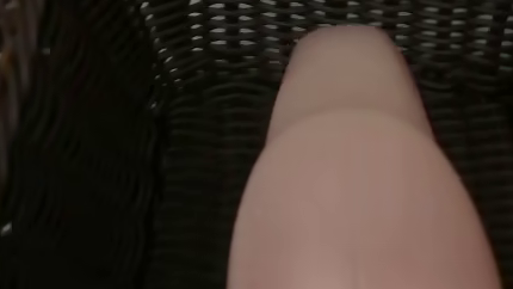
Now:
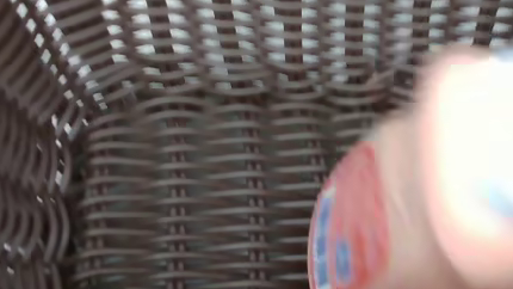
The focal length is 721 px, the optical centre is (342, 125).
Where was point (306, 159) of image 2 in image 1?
hidden
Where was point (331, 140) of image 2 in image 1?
hidden
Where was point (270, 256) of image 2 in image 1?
hidden
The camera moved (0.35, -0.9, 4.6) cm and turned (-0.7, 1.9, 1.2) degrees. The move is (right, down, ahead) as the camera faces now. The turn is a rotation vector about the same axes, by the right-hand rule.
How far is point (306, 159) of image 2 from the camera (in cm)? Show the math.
Same point in image 1: hidden, so can't triangulate
Estimated depth ≈ 25.9 cm
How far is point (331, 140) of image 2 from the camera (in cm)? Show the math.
Same point in image 1: hidden, so can't triangulate
Estimated depth ≈ 26.4 cm
